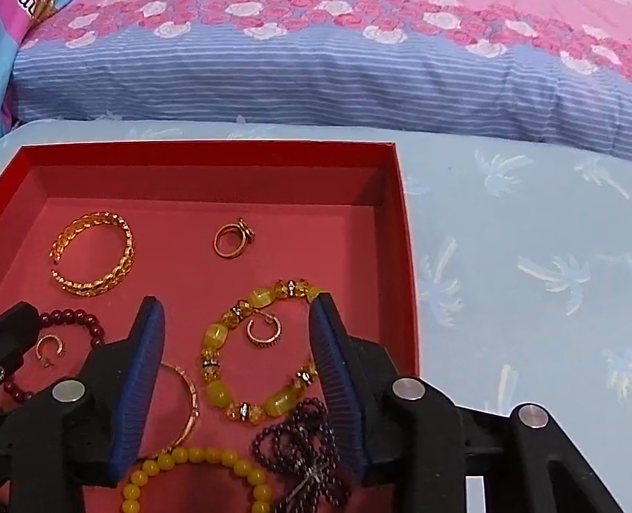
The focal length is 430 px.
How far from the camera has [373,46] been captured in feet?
1.058

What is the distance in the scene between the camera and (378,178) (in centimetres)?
24.2

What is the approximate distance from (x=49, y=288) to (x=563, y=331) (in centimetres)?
29.6

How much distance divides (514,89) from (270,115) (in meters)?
0.211

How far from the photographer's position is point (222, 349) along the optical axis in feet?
0.675

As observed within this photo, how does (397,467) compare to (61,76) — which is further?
(61,76)

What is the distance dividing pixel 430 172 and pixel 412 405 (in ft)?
0.740

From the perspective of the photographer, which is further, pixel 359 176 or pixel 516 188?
pixel 516 188

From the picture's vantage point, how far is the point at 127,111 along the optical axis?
0.363 metres

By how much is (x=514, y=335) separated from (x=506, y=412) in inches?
1.66

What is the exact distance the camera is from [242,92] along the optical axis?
343 millimetres

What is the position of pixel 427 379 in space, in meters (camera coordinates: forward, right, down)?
(0.197, 0.055, 0.059)

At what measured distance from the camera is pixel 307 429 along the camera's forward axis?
17.5 cm

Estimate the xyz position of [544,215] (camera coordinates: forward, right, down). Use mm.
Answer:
(256, 152, -22)

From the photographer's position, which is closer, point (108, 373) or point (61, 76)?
point (108, 373)

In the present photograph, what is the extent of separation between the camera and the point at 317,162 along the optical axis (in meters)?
0.236

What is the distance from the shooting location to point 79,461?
6.2 centimetres

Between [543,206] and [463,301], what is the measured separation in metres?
0.099

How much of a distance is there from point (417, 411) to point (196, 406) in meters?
0.137

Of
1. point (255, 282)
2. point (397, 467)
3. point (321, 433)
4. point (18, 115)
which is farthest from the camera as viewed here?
point (18, 115)

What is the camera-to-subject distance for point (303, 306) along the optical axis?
22.0 cm

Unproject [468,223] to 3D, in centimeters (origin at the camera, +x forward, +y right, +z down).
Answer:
(25.3, 9.4, -1.8)

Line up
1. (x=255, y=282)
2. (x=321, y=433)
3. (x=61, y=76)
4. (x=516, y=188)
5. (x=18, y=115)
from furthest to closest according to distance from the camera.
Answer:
(x=18, y=115), (x=61, y=76), (x=516, y=188), (x=255, y=282), (x=321, y=433)
